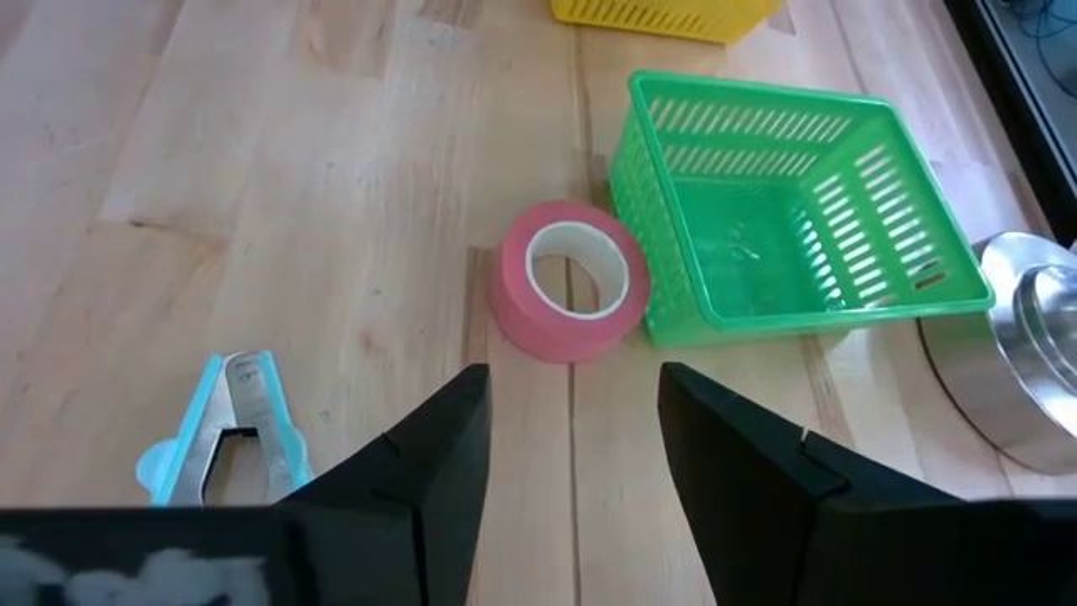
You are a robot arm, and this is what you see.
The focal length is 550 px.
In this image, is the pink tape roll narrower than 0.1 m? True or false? true
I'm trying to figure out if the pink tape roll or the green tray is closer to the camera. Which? pink tape roll
